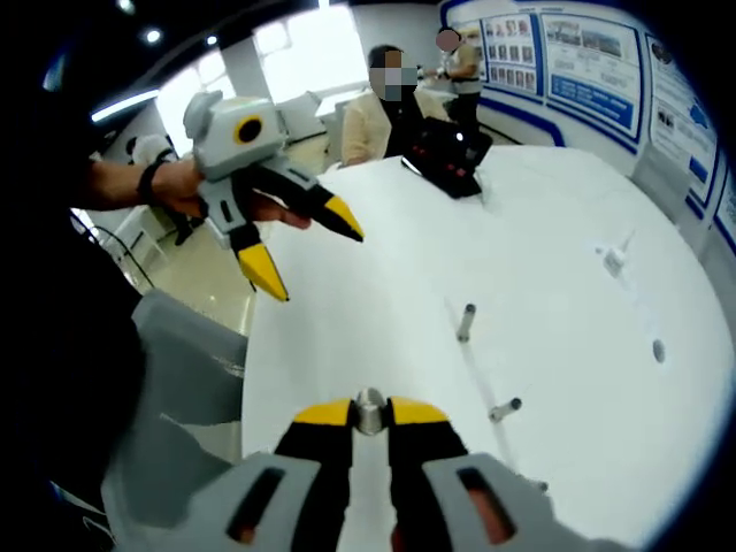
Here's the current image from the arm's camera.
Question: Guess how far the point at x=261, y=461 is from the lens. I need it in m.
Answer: 0.049 metres

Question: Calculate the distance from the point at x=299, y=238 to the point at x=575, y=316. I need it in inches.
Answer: 18.2 inches

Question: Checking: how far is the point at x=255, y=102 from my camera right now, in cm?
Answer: 13.4 centimetres

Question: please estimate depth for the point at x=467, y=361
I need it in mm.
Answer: 235 millimetres

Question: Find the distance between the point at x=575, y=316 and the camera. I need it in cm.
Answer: 23.0 centimetres

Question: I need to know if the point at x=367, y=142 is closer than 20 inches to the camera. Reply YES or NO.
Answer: NO

